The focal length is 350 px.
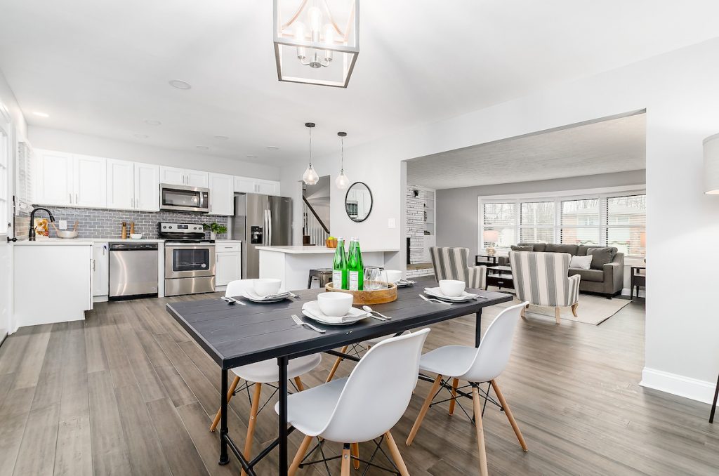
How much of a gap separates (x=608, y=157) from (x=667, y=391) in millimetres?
4522

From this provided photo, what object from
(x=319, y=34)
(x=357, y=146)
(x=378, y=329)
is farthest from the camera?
(x=357, y=146)

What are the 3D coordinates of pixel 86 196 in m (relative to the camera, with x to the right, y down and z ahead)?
(-3.96, -0.61, 5.04)

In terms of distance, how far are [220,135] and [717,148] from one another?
16.6 feet

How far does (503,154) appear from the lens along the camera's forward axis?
18.7 ft

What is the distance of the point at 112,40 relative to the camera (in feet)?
8.15

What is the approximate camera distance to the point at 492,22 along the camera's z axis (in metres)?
2.22

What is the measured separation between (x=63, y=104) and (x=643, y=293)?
9029mm

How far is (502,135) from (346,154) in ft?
8.35

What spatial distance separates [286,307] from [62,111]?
4.37 metres

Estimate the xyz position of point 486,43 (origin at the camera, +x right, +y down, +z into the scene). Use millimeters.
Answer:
(907, -1387, 2469)

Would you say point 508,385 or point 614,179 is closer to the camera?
point 508,385

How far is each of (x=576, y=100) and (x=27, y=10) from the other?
4.06 m

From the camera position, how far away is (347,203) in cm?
547

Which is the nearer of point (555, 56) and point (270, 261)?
point (555, 56)

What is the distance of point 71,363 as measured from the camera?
2.70 metres

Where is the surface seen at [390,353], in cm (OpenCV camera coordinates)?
(9, 35, 104)

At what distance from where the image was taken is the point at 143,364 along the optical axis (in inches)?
106

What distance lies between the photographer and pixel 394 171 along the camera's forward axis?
4734 mm

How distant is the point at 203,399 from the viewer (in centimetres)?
216

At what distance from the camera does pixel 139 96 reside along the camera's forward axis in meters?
3.52

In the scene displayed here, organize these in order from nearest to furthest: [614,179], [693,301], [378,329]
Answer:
[378,329], [693,301], [614,179]

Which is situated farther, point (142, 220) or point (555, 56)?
point (142, 220)
